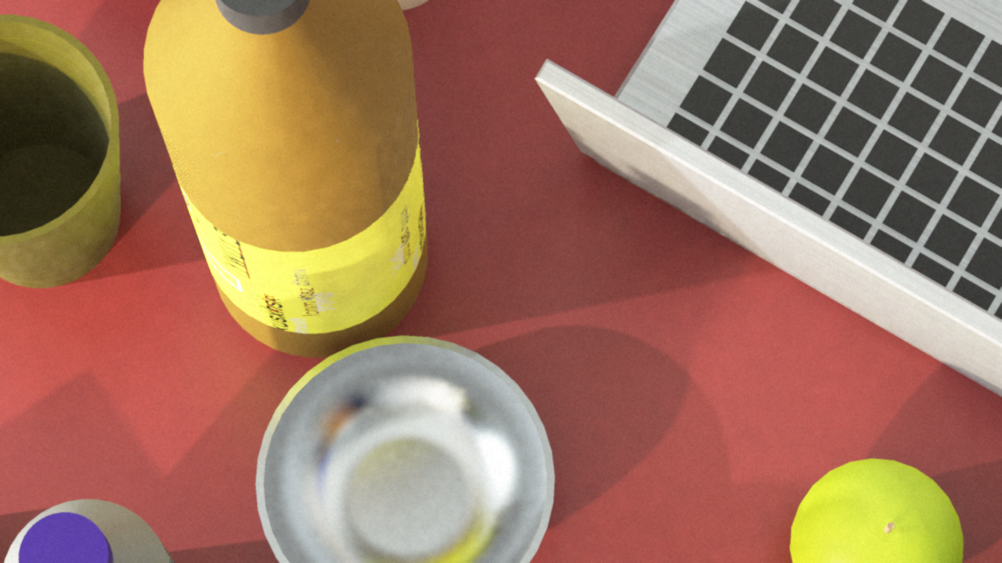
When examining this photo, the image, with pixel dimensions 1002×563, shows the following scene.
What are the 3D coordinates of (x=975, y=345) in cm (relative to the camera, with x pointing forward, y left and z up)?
(97.9, -16.5, -2.2)

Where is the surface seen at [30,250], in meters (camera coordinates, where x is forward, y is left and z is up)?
(1.052, 0.176, 0.012)

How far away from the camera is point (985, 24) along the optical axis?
1.159 meters

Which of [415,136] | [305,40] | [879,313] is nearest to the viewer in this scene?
[305,40]

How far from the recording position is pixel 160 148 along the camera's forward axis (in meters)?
1.156

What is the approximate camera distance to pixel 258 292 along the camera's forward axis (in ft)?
3.436

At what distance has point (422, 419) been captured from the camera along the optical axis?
1122mm

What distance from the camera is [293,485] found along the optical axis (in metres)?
1.105

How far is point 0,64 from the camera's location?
3.558ft

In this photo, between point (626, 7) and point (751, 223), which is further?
point (626, 7)

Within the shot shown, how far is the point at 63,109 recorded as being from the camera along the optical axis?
1116mm

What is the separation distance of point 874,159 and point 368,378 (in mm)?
224

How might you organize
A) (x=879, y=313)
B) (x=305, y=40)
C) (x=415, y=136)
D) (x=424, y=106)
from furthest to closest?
(x=424, y=106) → (x=879, y=313) → (x=415, y=136) → (x=305, y=40)

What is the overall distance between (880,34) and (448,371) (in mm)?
229

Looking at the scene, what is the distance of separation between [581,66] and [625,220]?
0.069 m

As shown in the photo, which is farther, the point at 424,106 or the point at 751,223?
the point at 424,106

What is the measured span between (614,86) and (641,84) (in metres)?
0.016

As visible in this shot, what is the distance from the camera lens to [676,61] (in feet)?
3.787

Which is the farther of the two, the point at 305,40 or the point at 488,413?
the point at 488,413

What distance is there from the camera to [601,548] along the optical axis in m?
1.113

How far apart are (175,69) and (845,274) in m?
0.257

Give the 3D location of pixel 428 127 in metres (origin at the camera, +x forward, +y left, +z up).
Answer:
(1.159, 0.030, 0.064)

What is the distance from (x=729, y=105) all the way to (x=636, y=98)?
1.51 inches
